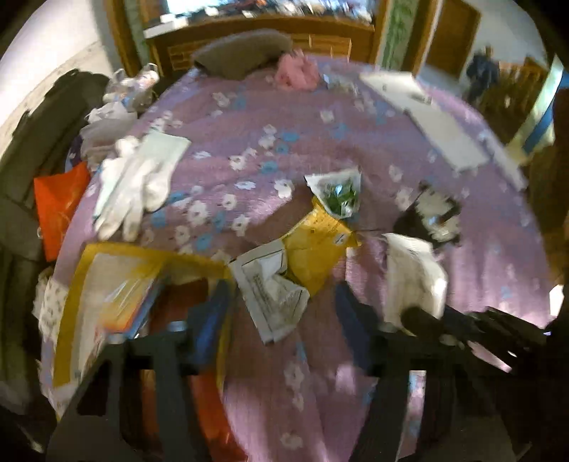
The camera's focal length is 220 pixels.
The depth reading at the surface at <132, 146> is 24.8 cm.
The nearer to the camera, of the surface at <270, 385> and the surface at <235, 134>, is the surface at <270, 385>.
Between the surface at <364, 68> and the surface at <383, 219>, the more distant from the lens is the surface at <364, 68>.
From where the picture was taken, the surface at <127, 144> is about 24.5 cm away.
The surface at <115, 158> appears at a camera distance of 23.5 cm.
